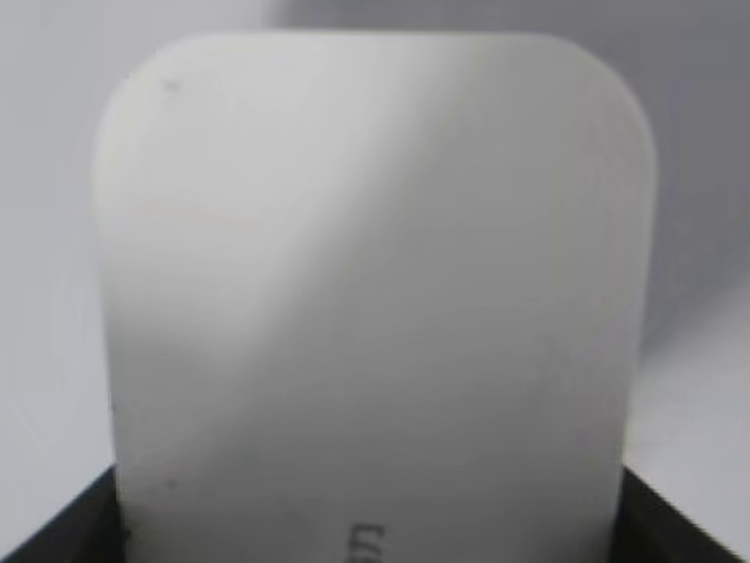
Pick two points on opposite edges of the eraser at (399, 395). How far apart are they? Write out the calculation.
Real size ≈ 6.2 cm
Endpoints: (112, 395), (628, 395)
Size in pixels = 628 − 112 = 516 px
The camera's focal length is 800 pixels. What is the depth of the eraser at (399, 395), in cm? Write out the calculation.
Depth = focal length × real size ÷ size in pixels = 800 × 6.2 ÷ 516 = 9.6 cm
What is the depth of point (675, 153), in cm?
15.6
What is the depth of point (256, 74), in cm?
9.0
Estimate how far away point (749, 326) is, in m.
0.166
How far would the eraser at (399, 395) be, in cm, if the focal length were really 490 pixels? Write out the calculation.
Depth = focal length × real size ÷ size in pixels = 490 × 6.2 ÷ 516 = 5.9 cm
